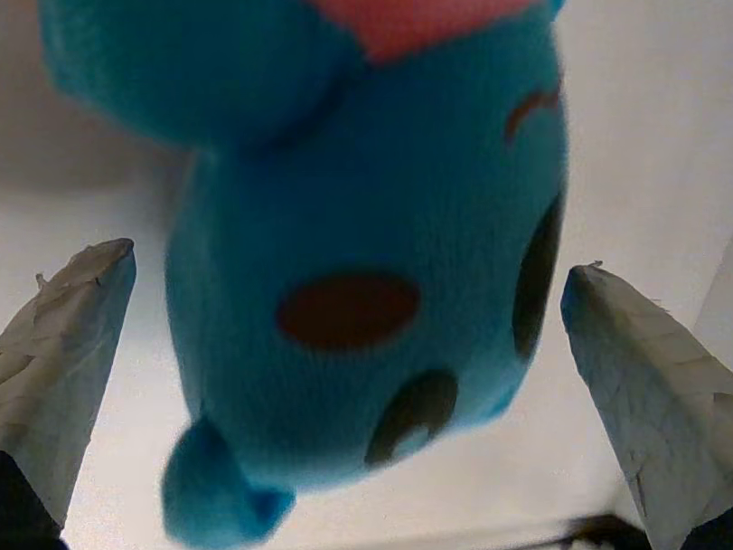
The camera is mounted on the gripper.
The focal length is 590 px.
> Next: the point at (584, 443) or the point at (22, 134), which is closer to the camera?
The point at (22, 134).
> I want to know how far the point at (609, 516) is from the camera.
55.8 centimetres.
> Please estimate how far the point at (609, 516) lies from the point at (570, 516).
7.4 centimetres.
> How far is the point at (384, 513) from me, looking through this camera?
31.4 centimetres.
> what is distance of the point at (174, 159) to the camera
17.2 centimetres.
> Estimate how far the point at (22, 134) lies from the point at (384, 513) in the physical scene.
25.7 centimetres.
